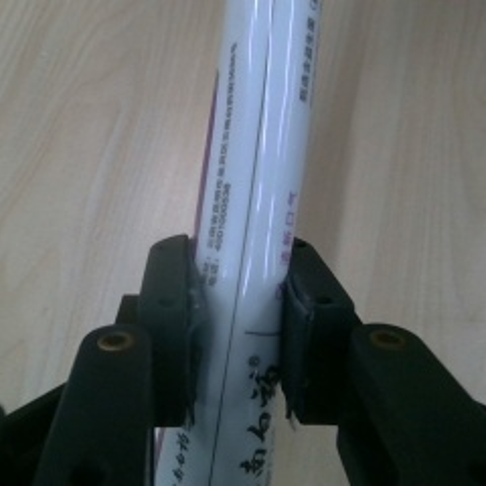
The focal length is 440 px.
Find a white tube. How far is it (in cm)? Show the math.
Position in the image: (217, 450)
Edges: (194, 237), (291, 248)
Size in the image = √((291 − 194)² + (248 − 237)²) = 98 px
True size ≈ 1.9 cm
Distance = focal length × true size / size in the image = 440 × 1.9 / 98 = 8.5 cm
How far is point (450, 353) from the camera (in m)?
0.16
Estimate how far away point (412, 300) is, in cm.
17.0
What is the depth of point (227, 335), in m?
0.08
